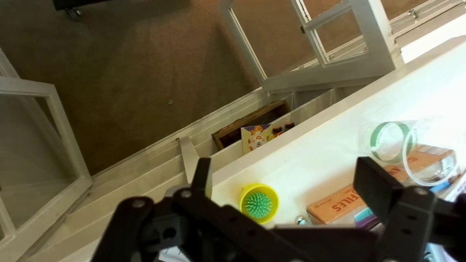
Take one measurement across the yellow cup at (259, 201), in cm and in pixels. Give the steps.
Real span: about 6.0 cm
Opposite edges: (241, 190), (276, 212)
Span in the image = sqrt((276 - 241)^2 + (212 - 190)^2) = 41 px
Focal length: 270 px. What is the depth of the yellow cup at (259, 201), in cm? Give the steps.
Distance from the camera = focal length * real span / span in the image = 270 * 6.0 / 41 = 39.5 cm
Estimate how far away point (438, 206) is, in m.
0.113
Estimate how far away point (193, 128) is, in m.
1.358
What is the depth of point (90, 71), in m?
1.278
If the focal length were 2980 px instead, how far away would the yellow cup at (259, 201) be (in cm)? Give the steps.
Distance from the camera = focal length * real span / span in the image = 2980 * 6.0 / 41 = 436.1 cm
